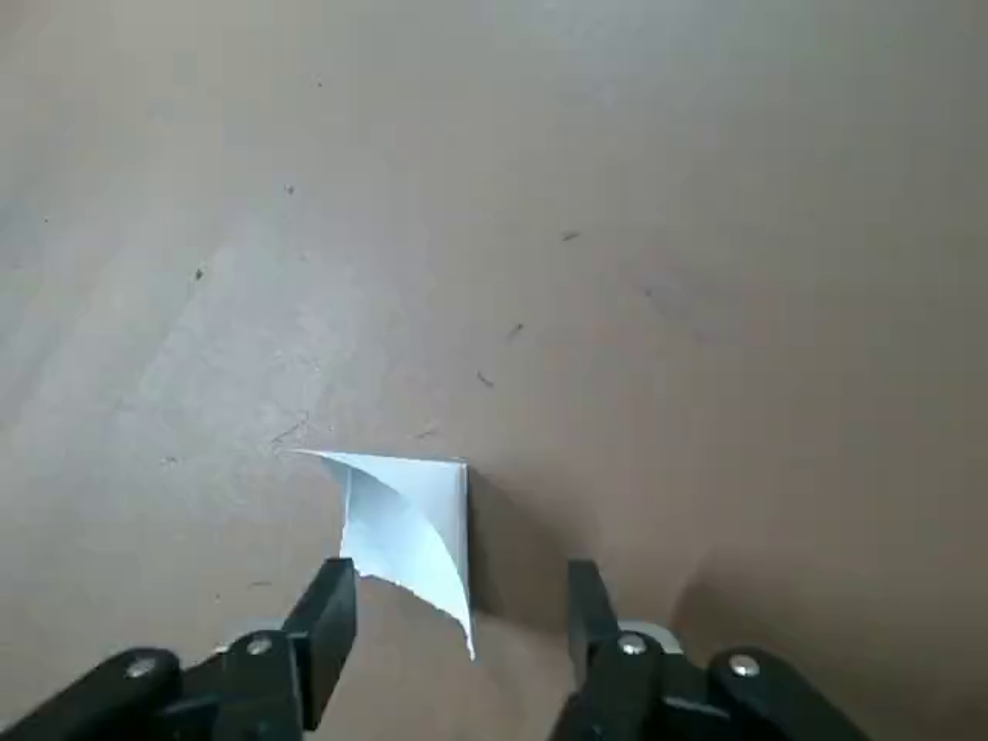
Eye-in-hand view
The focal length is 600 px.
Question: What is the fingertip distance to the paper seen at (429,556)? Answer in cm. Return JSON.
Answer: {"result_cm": 3.4}

